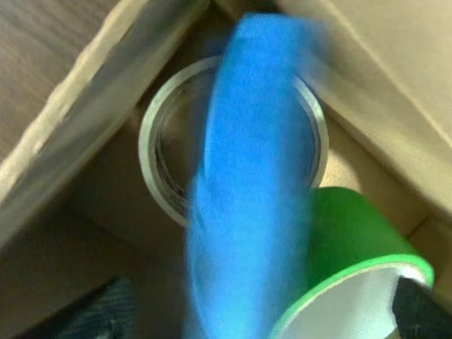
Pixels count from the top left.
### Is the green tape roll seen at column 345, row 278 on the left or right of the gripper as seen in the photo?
right

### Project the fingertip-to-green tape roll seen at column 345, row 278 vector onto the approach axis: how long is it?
2.5 cm

